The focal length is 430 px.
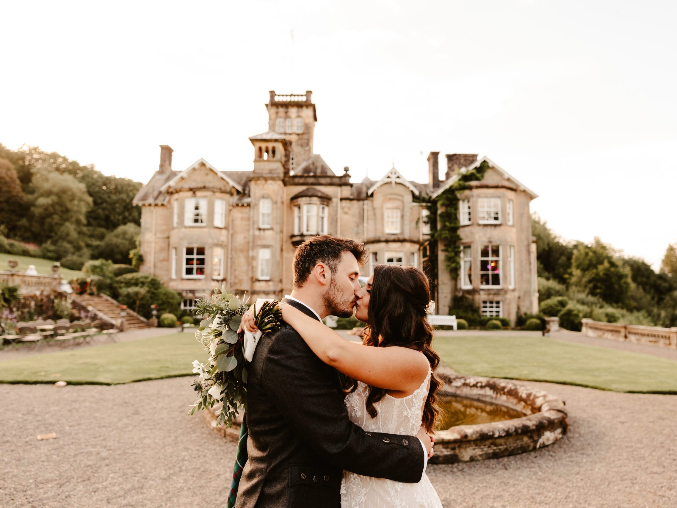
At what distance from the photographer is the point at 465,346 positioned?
16.3 m

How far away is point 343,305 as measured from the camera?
222 centimetres

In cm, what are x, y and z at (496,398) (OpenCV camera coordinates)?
(291, 264, 785)

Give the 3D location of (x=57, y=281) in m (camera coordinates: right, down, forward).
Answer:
(-15.56, 1.55, 24.32)

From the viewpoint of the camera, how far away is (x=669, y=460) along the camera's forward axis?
5.40 metres

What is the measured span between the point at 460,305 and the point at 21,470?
23435mm

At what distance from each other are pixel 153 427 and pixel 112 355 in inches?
328

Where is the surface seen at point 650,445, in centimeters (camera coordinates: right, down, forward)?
(437, 268, 592)

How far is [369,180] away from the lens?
29.7 m

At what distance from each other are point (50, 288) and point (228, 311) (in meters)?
25.0

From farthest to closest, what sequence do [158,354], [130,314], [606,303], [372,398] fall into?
[606,303]
[130,314]
[158,354]
[372,398]

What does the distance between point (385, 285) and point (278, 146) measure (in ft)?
86.3

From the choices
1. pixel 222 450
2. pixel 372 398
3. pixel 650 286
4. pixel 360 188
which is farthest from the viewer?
pixel 650 286

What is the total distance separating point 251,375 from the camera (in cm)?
209

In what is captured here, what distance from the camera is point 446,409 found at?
736 centimetres

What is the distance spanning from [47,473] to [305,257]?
4.90 m

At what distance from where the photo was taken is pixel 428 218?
91.0ft

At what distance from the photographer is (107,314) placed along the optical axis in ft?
76.0

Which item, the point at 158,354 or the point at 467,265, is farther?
the point at 467,265

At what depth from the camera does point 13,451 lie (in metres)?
5.67

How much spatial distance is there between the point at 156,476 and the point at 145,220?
26.5 m

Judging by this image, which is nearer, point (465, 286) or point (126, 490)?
point (126, 490)
